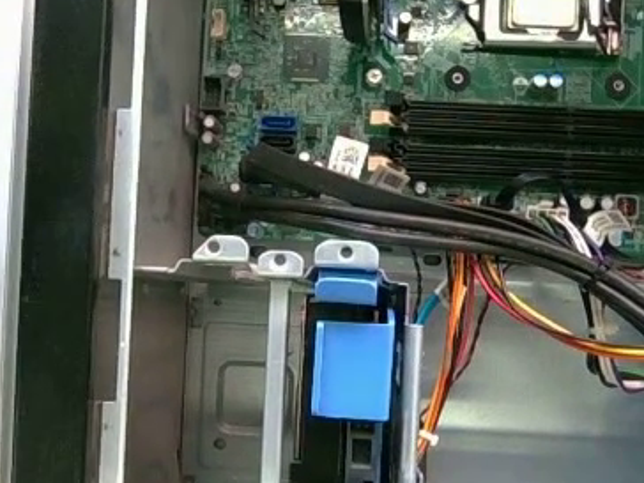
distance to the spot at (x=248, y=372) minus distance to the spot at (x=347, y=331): 156 mm
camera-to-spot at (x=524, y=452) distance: 333 mm
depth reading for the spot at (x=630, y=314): 256 mm
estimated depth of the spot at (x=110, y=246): 183 mm
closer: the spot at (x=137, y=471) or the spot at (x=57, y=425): the spot at (x=57, y=425)
